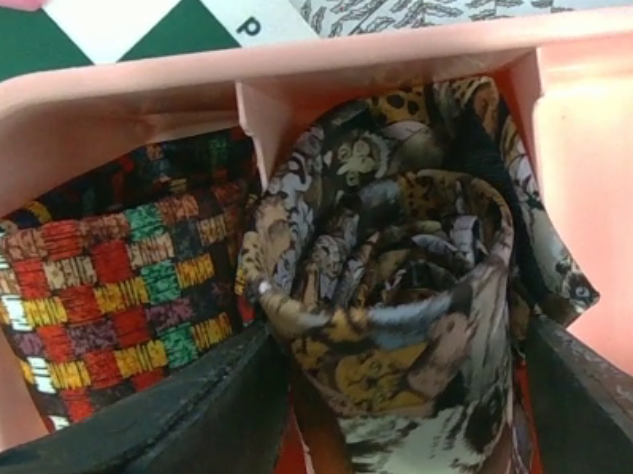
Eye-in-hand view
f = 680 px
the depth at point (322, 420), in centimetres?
12.1 centimetres or so.
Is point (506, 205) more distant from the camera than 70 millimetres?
yes
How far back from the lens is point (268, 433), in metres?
Somewhere near 0.133 metres.
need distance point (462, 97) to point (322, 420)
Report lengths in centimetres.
I'd say 8.0 centimetres.
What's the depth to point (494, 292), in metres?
The depth is 0.110 metres.
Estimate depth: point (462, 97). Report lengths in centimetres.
Its depth is about 15.5 centimetres.
